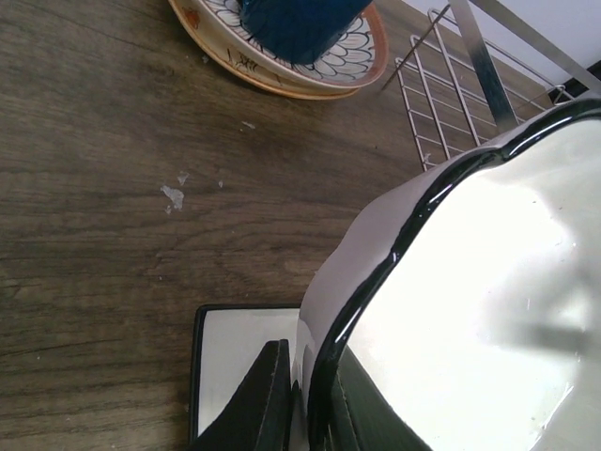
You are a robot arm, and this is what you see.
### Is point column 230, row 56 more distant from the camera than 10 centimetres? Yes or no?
yes

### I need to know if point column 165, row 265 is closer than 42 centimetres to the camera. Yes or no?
yes

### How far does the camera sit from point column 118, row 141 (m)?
approx. 0.211 metres

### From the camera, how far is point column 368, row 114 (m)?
approx. 0.364 metres

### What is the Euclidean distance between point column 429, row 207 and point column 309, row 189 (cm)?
approx. 21.1 centimetres

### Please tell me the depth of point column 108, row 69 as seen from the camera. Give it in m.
approx. 0.226 metres

